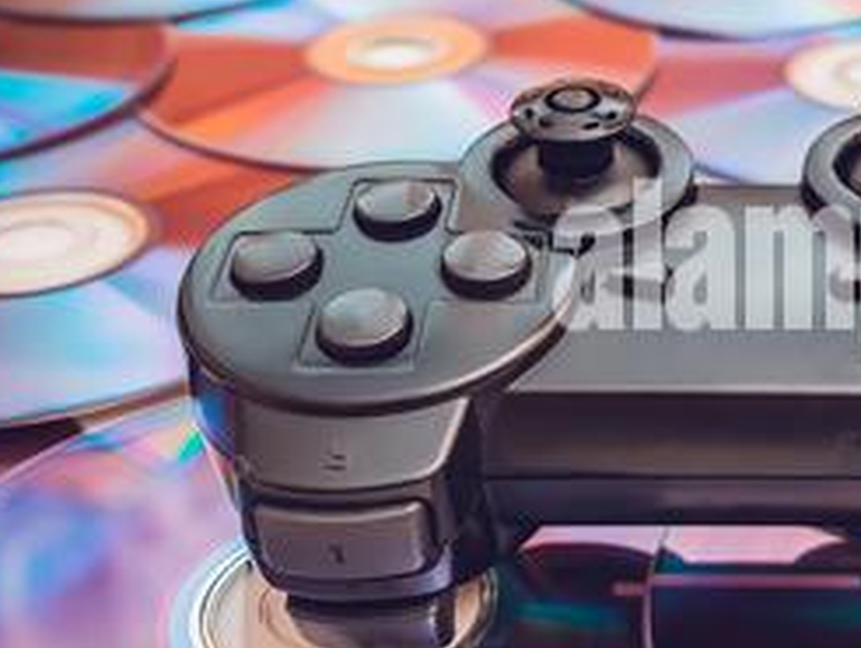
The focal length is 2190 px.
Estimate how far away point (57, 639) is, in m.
0.350
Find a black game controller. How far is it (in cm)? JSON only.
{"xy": [747, 366], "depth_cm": 32.5}
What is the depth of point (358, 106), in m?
0.477
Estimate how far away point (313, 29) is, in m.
0.509
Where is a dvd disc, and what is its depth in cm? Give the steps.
Position in the image: (383, 64)
Edges: (155, 99), (652, 36)
Size in the image = √((652 − 155)² + (99 − 36)²) = 501 px
Physical size ≈ 11.3 cm
Depth = focal length × physical size / size in the image = 2190 × 11.3 / 501 = 49.4 cm
